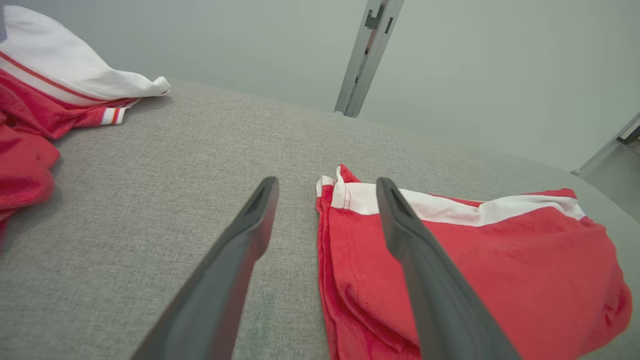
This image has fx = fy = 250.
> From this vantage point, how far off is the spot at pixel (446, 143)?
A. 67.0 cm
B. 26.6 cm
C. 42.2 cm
C
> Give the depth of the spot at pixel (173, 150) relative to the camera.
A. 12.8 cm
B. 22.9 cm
B
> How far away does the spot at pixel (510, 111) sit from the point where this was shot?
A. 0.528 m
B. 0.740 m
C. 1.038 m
B
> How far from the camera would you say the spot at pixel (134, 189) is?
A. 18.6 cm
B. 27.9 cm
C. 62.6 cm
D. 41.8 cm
A
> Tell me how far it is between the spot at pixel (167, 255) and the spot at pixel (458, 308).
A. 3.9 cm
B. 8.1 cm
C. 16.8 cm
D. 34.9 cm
C
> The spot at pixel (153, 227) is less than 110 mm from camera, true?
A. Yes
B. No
B
